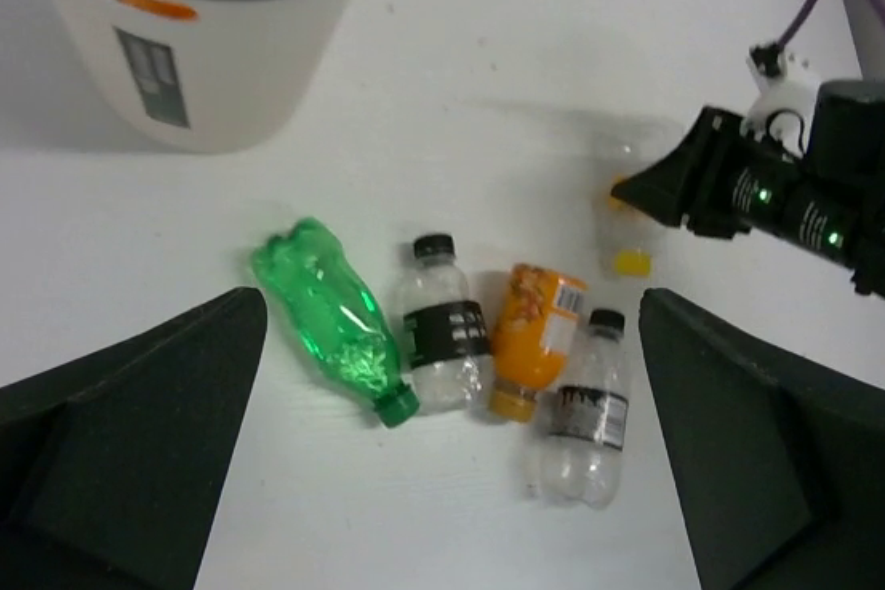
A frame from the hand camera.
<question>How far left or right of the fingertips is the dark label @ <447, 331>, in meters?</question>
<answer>left by 0.014 meters</answer>
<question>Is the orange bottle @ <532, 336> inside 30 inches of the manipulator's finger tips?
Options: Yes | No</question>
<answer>Yes</answer>
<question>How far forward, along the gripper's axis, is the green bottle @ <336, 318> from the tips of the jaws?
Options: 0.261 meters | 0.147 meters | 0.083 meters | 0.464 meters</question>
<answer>0.147 meters</answer>
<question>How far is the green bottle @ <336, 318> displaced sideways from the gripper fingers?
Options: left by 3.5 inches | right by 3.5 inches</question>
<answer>left by 3.5 inches</answer>
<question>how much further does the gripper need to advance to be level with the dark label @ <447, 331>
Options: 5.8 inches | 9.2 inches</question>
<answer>5.8 inches</answer>
